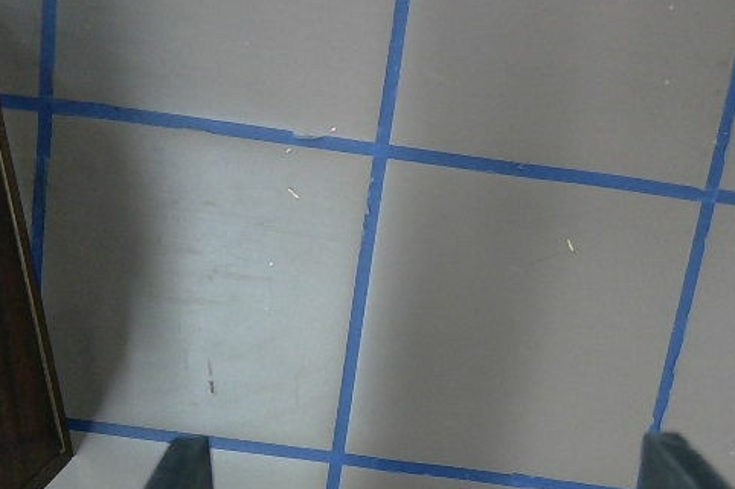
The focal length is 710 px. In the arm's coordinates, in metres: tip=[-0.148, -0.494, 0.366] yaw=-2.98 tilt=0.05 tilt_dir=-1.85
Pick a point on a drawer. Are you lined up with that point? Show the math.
Drawer: pixel (8, 300)
Going straight down, the gripper lands at: (390, 253)
Error right in the picture ≈ -0.256 m
Error up in the picture ≈ -0.023 m
Picture right, in the arm's axes = (cos(yaw), sin(yaw)) = (cos(-2.98), sin(-2.98)) = (-0.987, -0.161)
Picture up, in the arm's axes = (-sin(yaw), cos(yaw)) = (0.161, -0.987)
Move = error right · picture right + error up · picture up = -0.256 · (-0.987, -0.161) + (-0.023) · (0.161, -0.987) = (0.249, 0.064) m
Goal = tip + move = (-0.148, -0.494) + (0.249, 0.064) = (0.101, -0.430) m
Length of the move = √(0.249² + 0.064²) = 0.257 m
Lined up (within 0.02 m)? 0.257 ≥ 0.02, so no
